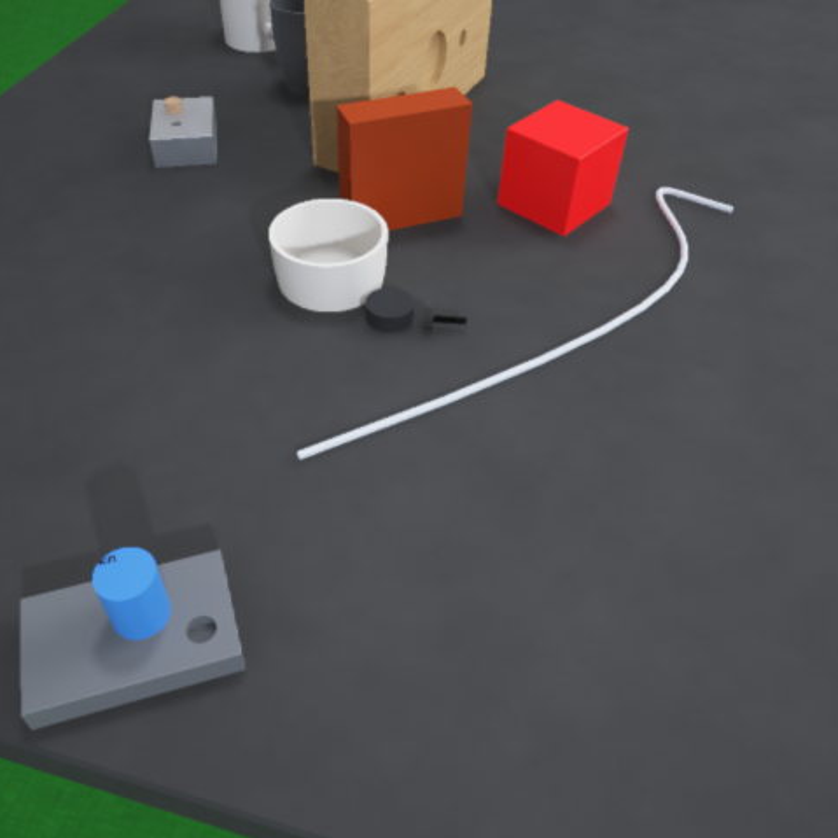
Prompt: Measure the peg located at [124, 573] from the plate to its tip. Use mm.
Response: 32

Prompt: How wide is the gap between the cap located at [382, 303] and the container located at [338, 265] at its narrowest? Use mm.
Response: 4

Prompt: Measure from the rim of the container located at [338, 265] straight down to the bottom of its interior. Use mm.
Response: 35

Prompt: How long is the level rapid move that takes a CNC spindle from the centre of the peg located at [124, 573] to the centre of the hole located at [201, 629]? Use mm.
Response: 28

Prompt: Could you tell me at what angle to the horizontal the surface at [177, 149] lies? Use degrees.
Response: 90

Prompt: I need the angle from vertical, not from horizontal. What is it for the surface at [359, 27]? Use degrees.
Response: 0

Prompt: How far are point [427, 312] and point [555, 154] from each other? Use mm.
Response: 153

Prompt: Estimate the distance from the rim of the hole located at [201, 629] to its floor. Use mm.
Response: 6

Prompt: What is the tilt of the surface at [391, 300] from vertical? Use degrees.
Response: 90

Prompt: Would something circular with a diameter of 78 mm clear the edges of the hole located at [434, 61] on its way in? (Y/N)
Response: N

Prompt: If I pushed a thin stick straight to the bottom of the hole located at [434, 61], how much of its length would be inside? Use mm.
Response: 7

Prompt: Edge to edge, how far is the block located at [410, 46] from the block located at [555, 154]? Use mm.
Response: 99

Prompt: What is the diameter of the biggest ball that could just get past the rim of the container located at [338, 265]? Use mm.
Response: 69

